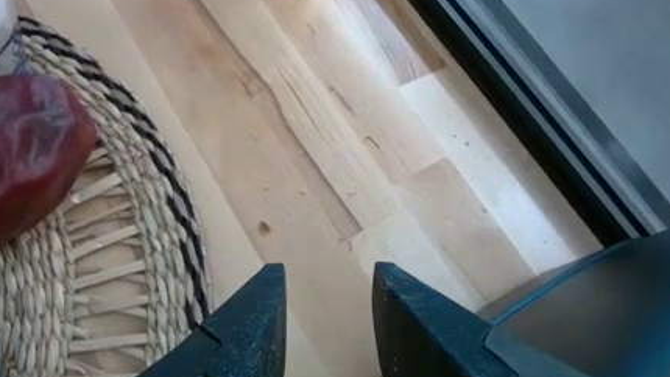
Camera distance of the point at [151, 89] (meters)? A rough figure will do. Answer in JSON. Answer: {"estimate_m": 0.28}
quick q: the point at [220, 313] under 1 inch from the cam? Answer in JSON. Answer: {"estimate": false}
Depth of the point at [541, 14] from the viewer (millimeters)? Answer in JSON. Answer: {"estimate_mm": 1738}
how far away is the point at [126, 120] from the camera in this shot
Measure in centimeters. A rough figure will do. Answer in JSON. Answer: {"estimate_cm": 26}
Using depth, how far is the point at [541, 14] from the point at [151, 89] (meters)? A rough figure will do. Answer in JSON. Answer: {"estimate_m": 1.73}
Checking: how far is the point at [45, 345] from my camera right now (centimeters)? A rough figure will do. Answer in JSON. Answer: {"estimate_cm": 21}
